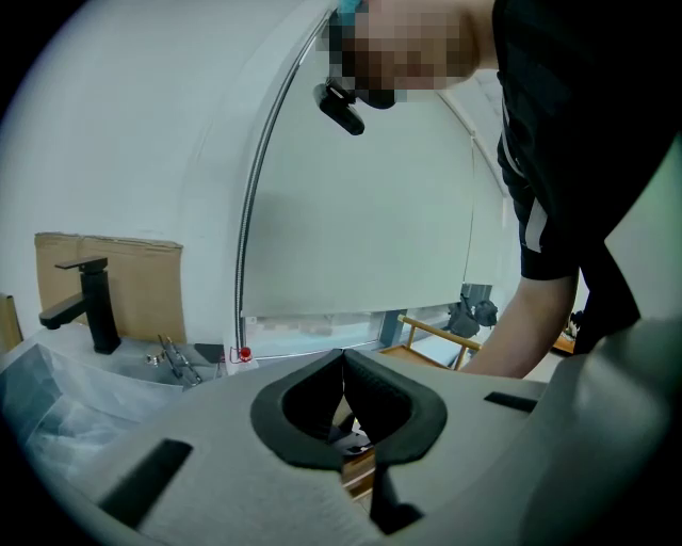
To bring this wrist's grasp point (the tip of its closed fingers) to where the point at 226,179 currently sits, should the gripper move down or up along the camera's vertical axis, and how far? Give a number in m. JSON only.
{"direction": "up", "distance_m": 0.308}

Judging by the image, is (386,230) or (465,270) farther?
(465,270)

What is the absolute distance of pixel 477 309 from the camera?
1.667 metres

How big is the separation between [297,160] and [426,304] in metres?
1.098

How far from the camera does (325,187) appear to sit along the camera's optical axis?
1.923 ft

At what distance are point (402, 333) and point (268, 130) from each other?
141.4cm

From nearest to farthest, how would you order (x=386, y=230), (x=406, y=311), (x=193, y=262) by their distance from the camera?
(x=193, y=262) < (x=386, y=230) < (x=406, y=311)

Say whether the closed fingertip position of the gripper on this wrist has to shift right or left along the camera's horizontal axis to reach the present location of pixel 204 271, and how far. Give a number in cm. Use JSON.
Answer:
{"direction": "left", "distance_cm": 36.9}

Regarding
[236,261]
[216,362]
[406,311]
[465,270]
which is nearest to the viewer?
[216,362]

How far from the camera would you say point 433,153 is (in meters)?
0.865

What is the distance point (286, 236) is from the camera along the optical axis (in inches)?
21.65

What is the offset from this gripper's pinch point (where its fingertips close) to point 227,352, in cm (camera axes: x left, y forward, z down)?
(31.9, 24.4, 16.9)

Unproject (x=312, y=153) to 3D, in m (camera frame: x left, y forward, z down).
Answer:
(0.115, 0.540, -0.460)

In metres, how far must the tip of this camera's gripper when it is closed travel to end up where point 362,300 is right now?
0.648

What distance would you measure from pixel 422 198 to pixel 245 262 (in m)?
0.967

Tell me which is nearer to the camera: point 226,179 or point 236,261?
point 226,179

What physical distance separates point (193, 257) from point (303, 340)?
0.802 metres

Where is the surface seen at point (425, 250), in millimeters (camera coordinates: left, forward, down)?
(-514, 920, -127)

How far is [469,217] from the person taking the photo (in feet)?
3.908

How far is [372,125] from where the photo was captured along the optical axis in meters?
0.634

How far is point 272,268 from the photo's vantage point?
543mm

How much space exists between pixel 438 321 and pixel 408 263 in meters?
1.151

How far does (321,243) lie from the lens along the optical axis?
2.014 feet

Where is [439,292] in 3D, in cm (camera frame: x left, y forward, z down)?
(-71.5, 107.1, 16.2)

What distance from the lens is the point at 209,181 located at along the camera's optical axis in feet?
1.055

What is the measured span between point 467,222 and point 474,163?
75.8 cm

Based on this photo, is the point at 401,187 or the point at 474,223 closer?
the point at 401,187
